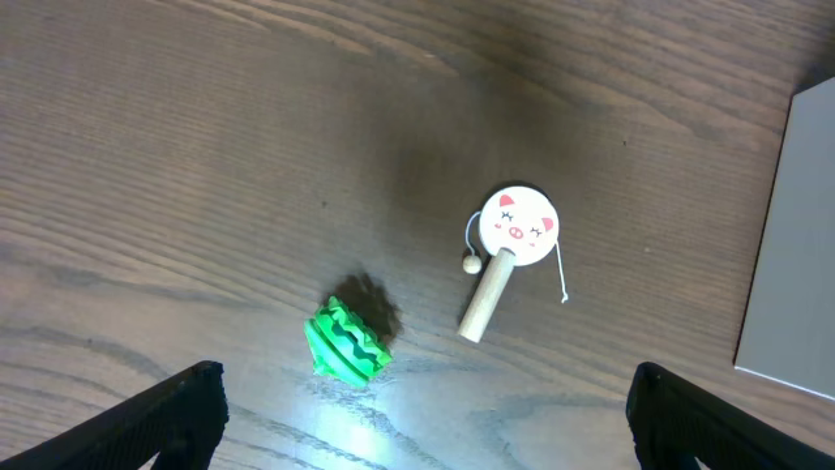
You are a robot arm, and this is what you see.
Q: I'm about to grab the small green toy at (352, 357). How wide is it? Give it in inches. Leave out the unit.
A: 1.8
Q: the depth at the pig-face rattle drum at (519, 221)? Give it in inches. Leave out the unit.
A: 10.5
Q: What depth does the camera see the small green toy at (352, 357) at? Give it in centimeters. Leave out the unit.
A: 22.6
